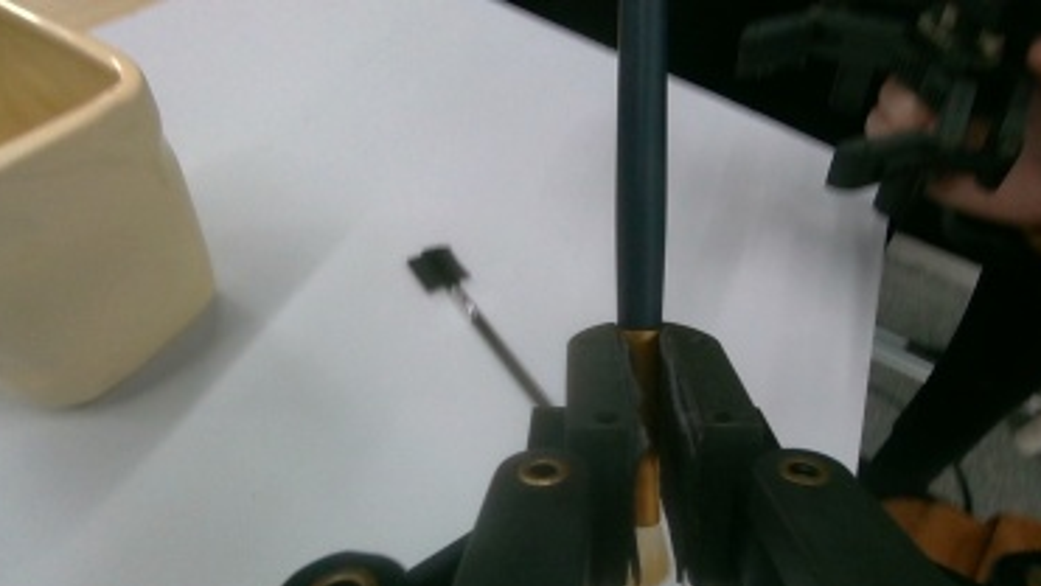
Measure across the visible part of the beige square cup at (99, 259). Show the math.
Physical size ≈ 12.3 cm
Endpoints: (99, 43), (99, 393)
Size in the image = 393 − 43 = 350 px
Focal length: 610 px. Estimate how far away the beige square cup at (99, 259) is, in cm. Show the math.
Distance from the camera = focal length × physical size ÷ size in the image = 610 × 12.3 ÷ 350 = 21.4 cm
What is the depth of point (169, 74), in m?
0.349
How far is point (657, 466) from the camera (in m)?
0.090
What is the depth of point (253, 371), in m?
0.257
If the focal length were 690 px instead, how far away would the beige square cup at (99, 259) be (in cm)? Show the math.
Distance from the camera = focal length × physical size ÷ size in the image = 690 × 12.3 ÷ 350 = 24.2 cm
